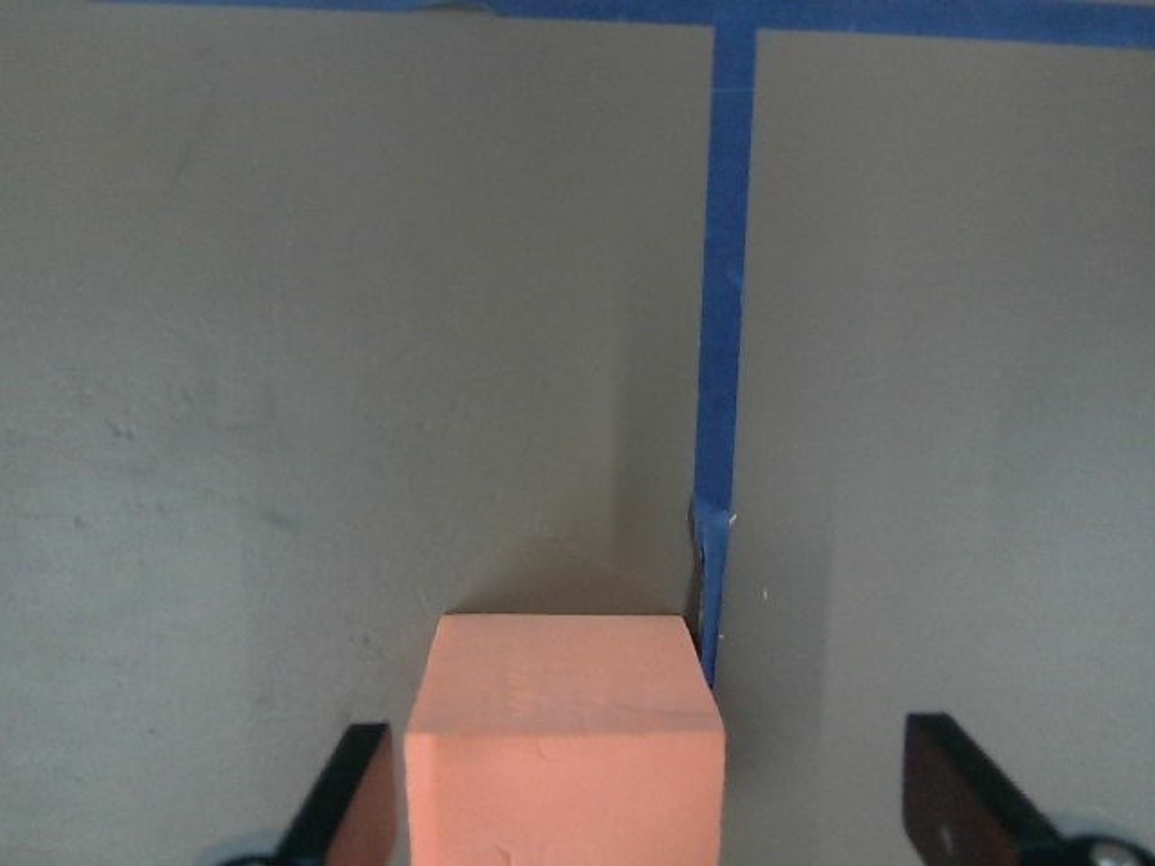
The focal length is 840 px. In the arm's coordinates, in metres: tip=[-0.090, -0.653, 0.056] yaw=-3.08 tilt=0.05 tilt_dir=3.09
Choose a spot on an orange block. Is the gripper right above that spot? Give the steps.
Orange block: at (563, 746)
Going straight down, the gripper lands at: (643, 737)
Gap right in the picture: about -0.015 m
Gap up in the picture: about 0.003 m
Picture right, in the arm's axes = (cos(yaw), sin(yaw)) = (cos(-3.08), sin(-3.08)) = (-0.998, -0.062)
Picture up, in the arm's axes = (-sin(yaw), cos(yaw)) = (0.062, -0.998)
Move = gap right * picture right + gap up * picture up = -0.015 * (-0.998, -0.062) + 0.003 * (0.062, -0.998) = (0.015, -0.002) m
Target = tip + move = (-0.090, -0.653) + (0.015, -0.002) = (-0.075, -0.655) m
Distance to move = sqrt(0.015^2 + (-0.002)^2) = 0.015 m
Lined up (within 0.02 m)? 0.015 < 0.02, so yes
